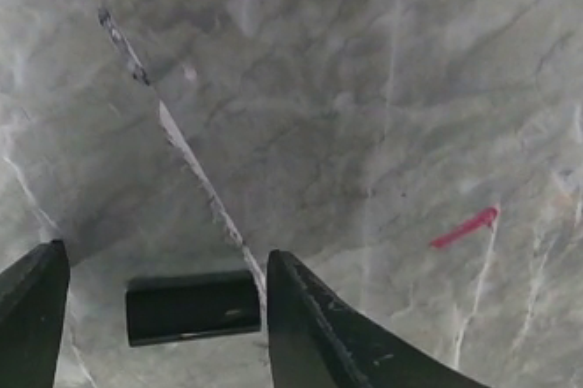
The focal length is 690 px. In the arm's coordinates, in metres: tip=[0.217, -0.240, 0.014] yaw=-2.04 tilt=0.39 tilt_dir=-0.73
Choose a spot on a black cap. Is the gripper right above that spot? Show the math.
Black cap: at (194, 309)
Spot straight below the gripper: (165, 247)
Offset right in the image ~ 0.005 m
Offset up in the image ~ -0.015 m
Image right, in the arm's axes = (cos(yaw), sin(yaw)) = (cos(-2.04), sin(-2.04)) = (-0.452, -0.892)
Image up, in the arm's axes = (-sin(yaw), cos(yaw)) = (0.892, -0.452)
Move = offset right * image right + offset up * image up = 0.005 * (-0.452, -0.892) + (-0.015) * (0.892, -0.452) = (-0.016, 0.002) m
Target = tip + move = (0.217, -0.240) + (-0.016, 0.002) = (0.201, -0.238) m
Distance to move = sqrt((-0.016)**2 + 0.002**2) = 0.016 m
Lined up (within 0.02 m)? 0.016 < 0.02, so yes
